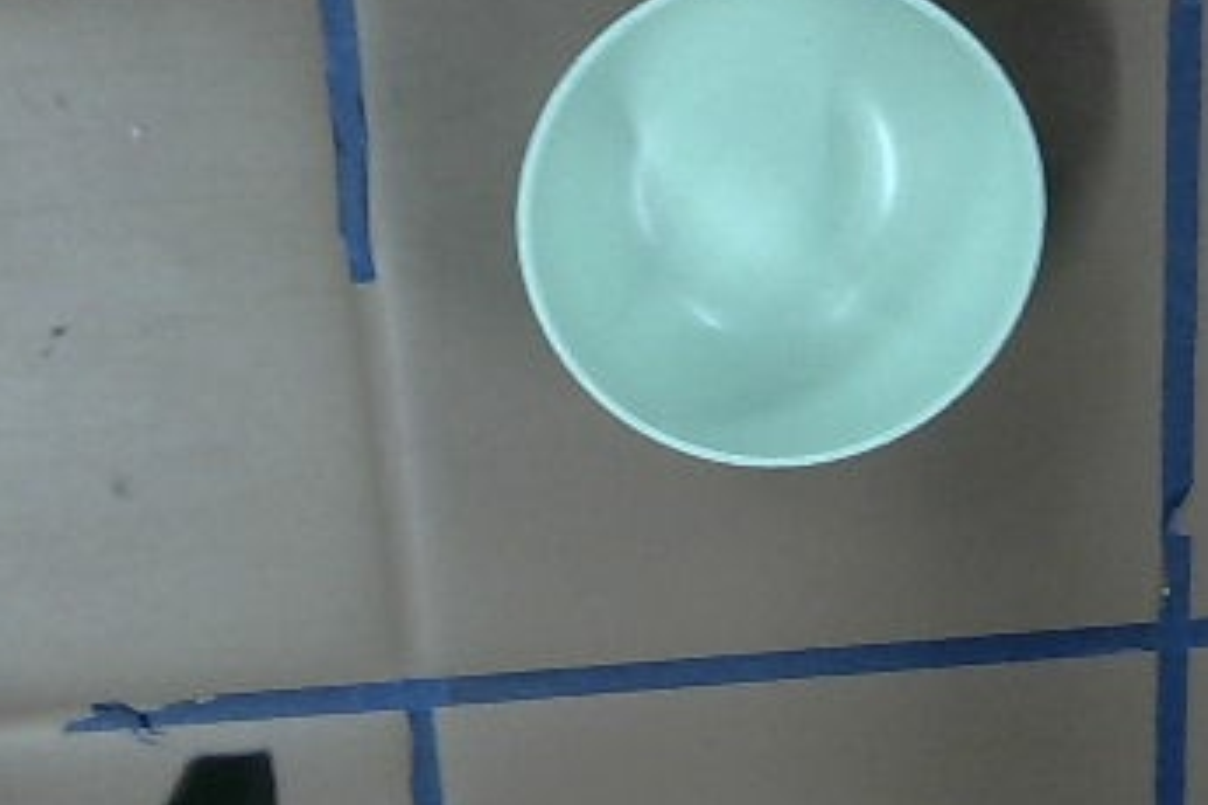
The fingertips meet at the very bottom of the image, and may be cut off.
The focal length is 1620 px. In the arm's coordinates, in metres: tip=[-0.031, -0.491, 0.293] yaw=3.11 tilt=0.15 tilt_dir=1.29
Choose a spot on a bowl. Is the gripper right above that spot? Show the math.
Bowl: at (782, 180)
Where the gripper would land: (730, 165)
Gap right in the picture ≈ 0.014 m
Gap up in the picture ≈ -0.004 m
Picture right, in the arm's axes = (cos(yaw), sin(yaw)) = (cos(3.11), sin(3.11)) = (-1.000, 0.032)
Picture up, in the arm's axes = (-sin(yaw), cos(yaw)) = (-0.032, -1.000)
Move = gap right × picture right + gap up × picture up = 0.014 × (-1.000, 0.032) + (-0.004) × (-0.032, -1.000) = (-0.014, 0.004) m
Target = tip + move = (-0.031, -0.491) + (-0.014, 0.004) = (-0.045, -0.487) m
Length of the move = √((-0.014)² + 0.004²) = 0.015 m
Lined up (within 0.02 m)? 0.015 < 0.02, so yes
